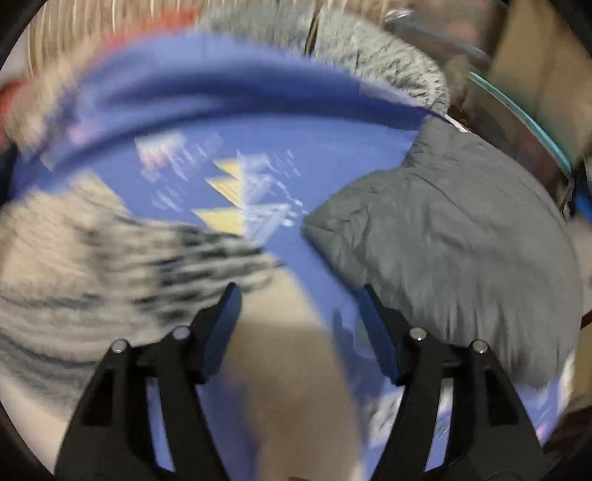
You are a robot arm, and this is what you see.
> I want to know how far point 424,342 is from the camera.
7.0 cm, roughly.
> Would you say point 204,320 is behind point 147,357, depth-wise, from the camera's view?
yes
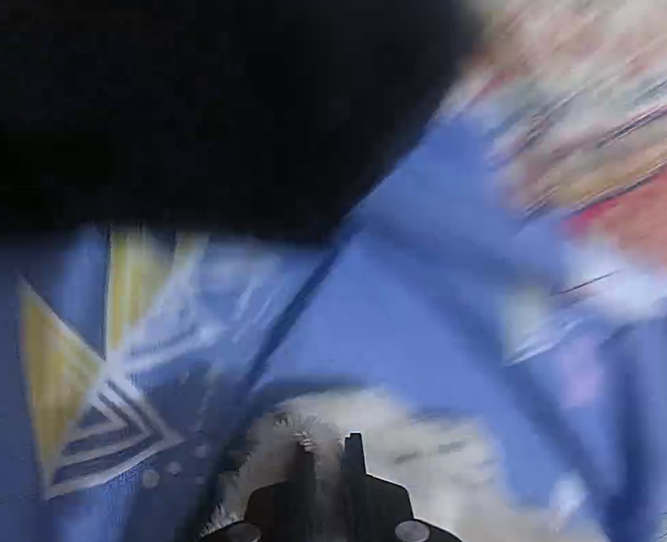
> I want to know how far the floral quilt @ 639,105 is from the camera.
26.2 cm, roughly.
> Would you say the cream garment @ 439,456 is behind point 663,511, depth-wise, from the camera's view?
no
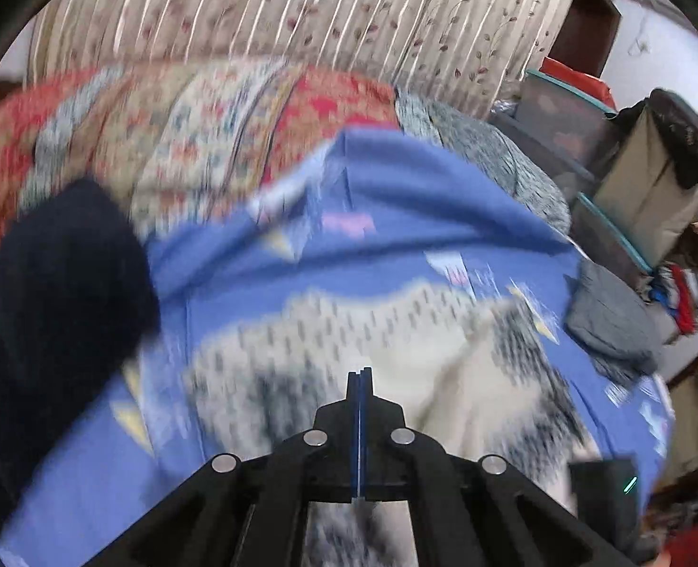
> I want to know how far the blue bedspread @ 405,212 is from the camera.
44.4 cm, roughly.
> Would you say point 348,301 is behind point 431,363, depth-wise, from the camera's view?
yes
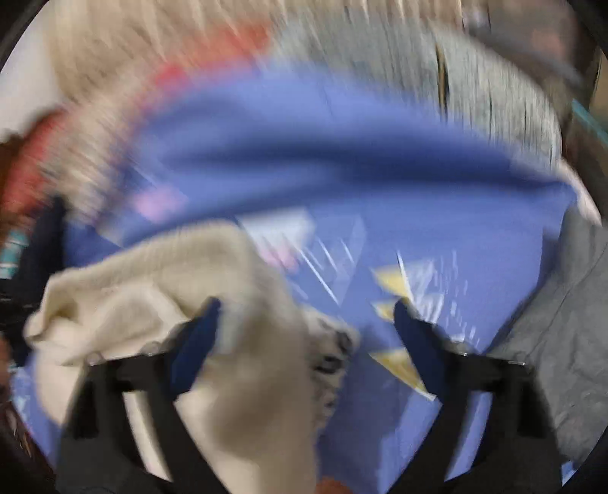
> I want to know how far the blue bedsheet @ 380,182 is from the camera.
26.4 cm, roughly.
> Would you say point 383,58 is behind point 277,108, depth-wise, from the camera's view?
yes
